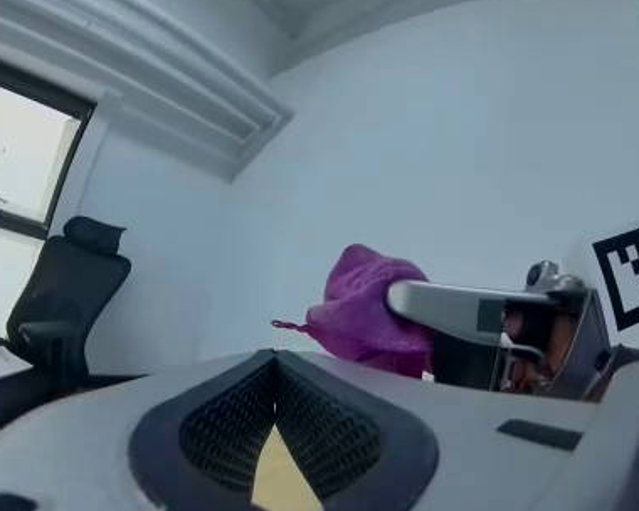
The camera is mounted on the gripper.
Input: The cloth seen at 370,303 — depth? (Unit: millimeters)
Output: 178
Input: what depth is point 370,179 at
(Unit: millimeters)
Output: 1132
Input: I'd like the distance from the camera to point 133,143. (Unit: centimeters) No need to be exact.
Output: 120
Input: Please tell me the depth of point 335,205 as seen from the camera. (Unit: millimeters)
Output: 1218
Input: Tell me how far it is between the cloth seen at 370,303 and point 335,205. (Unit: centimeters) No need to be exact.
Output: 108
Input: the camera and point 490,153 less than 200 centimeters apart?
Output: yes
